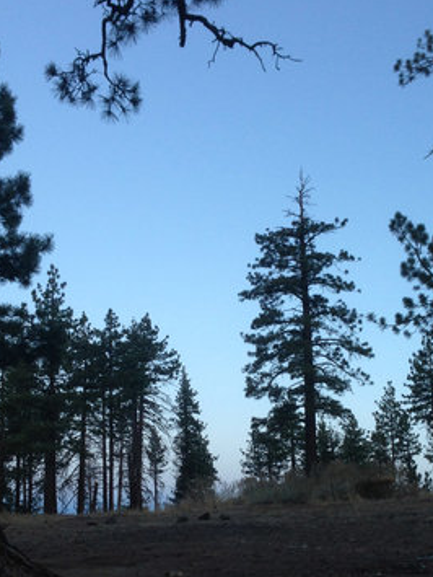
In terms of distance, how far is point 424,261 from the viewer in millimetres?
13793

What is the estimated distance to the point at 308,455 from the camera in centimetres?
2385

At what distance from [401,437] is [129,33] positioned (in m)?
56.0

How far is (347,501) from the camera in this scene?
1402 cm

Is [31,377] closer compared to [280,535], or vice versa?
[280,535]

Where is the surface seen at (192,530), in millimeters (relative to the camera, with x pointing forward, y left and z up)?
(8220, 318, -3232)

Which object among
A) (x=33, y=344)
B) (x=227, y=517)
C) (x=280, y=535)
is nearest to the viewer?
(x=280, y=535)

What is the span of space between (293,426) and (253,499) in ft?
37.5

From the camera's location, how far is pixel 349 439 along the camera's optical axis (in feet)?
149

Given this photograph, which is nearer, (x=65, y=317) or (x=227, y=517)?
(x=227, y=517)

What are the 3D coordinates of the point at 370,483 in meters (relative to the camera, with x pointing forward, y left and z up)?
(16.02, -4.00, -5.06)

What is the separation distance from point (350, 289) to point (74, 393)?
674 inches

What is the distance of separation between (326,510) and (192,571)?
776 centimetres

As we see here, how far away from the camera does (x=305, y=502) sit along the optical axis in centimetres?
1513

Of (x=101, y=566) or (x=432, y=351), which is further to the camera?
(x=432, y=351)

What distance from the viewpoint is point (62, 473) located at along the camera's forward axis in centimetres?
3815

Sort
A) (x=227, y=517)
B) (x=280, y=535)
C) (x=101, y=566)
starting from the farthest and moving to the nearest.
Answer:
1. (x=227, y=517)
2. (x=280, y=535)
3. (x=101, y=566)

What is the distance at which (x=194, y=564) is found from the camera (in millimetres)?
4783

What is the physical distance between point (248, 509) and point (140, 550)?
344 inches

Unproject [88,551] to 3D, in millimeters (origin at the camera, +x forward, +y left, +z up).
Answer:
(6170, 1287, -2640)

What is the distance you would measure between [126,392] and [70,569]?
33.9m

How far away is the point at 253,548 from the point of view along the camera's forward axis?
580 cm

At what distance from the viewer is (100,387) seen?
130ft
